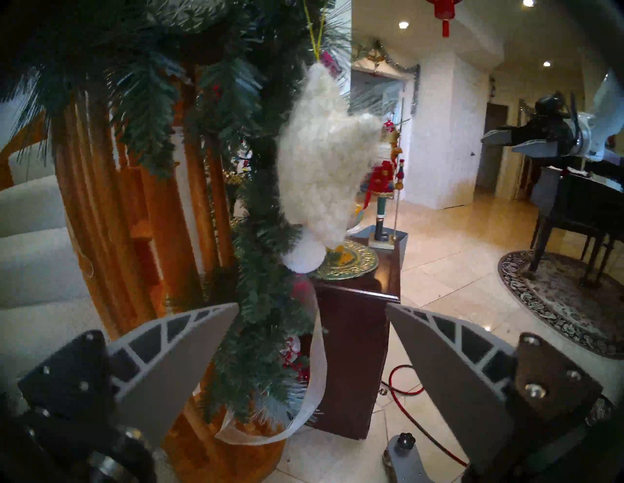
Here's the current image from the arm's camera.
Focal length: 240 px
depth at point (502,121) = 160 inches
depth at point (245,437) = 13 inches
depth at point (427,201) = 150 inches
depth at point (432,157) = 139 inches
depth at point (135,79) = 5 inches
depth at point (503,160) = 171 inches
